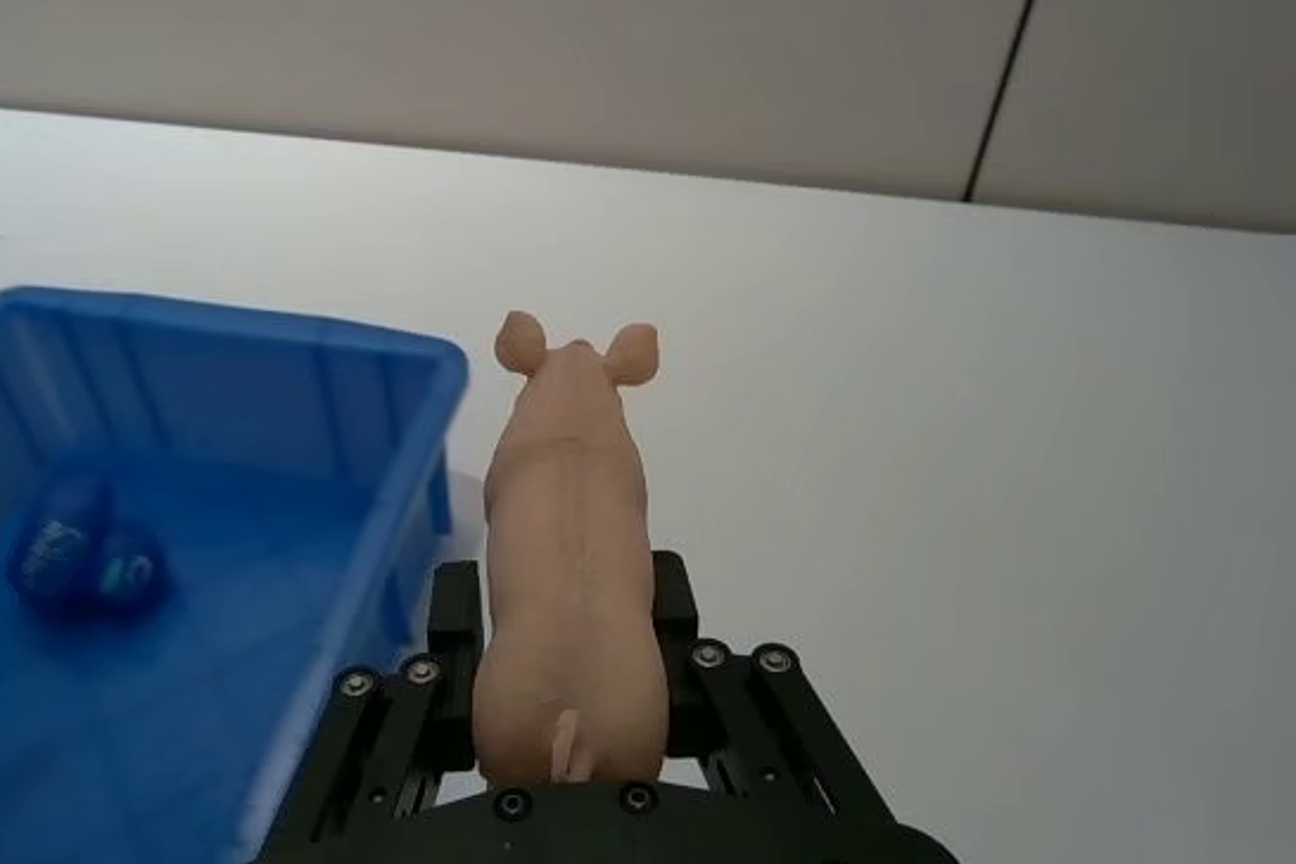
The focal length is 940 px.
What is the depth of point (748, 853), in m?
0.10
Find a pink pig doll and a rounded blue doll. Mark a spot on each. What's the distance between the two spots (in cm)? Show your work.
Pink pig doll: pixel (566, 492), depth: about 15.6 cm
Rounded blue doll: pixel (81, 551), depth: about 28.8 cm
Gap across the image: about 15.1 cm
Depth gap = 28.8 - 15.6 = 13.2 cm
Distance = sqrt(gap across the image^2 + depth gap^2) = sqrt(15.1^2 + 13.2^2) = 20.1 cm
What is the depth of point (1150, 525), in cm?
34.3
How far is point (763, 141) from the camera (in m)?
0.53
